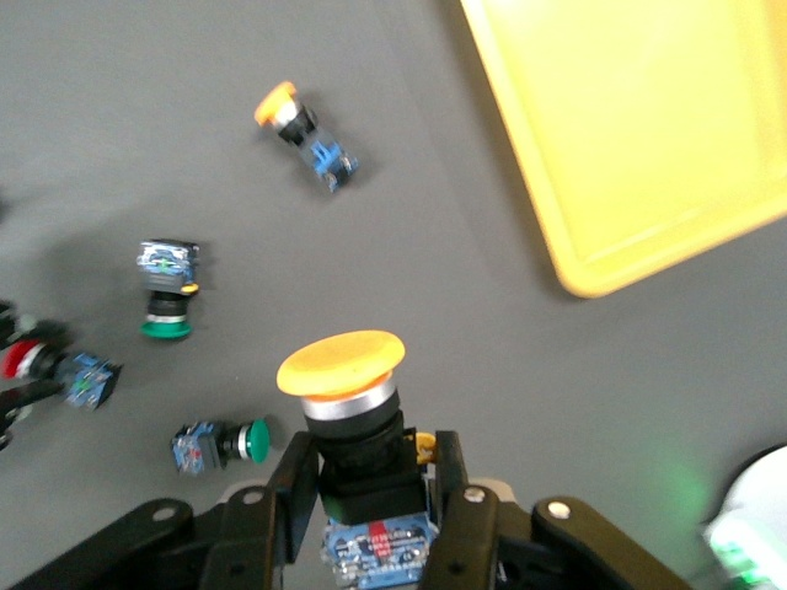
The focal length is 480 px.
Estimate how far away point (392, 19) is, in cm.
36.8
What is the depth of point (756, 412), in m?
0.49
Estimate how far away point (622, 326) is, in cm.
45.2
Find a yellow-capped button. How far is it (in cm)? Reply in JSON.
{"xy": [283, 95], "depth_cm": 34.7}
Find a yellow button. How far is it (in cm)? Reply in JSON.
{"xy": [340, 365], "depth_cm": 13.7}
